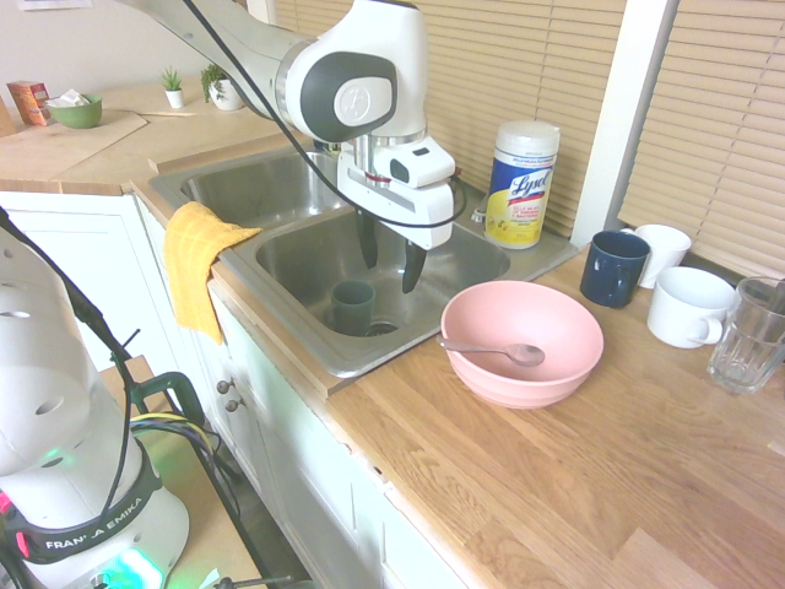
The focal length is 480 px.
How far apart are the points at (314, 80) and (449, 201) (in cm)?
20.1
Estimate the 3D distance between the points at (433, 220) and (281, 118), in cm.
19.7
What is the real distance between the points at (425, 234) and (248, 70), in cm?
25.8
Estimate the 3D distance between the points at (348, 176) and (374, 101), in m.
0.19
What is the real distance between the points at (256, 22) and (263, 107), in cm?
8.3
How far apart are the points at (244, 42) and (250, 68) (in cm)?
2.4
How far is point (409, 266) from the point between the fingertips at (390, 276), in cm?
7.3
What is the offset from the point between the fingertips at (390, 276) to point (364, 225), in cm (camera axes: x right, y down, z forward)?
-3.6, -7.2, -1.8
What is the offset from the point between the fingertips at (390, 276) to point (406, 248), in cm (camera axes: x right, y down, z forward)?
2.1, -3.3, -7.9
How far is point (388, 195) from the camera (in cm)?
60.2
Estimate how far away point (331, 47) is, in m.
0.45
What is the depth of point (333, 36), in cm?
45.6
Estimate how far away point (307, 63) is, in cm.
44.2
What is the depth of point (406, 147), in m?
0.55
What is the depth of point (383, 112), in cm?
48.6
